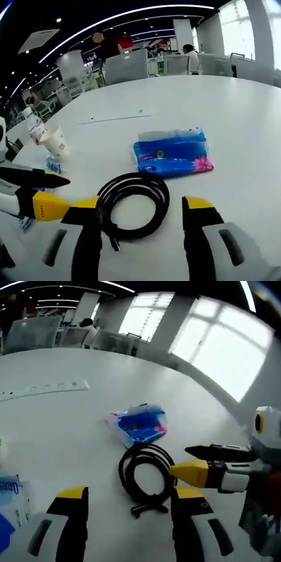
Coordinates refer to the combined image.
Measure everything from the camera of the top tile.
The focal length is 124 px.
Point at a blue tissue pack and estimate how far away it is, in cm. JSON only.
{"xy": [174, 155], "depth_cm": 22.0}
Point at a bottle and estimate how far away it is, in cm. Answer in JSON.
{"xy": [36, 128], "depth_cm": 26.2}
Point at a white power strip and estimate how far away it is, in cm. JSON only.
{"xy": [117, 118], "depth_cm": 42.5}
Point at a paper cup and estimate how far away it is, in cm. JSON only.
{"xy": [59, 142], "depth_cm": 28.7}
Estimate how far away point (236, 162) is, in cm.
19.1
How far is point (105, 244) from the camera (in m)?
0.134
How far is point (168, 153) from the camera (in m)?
0.222
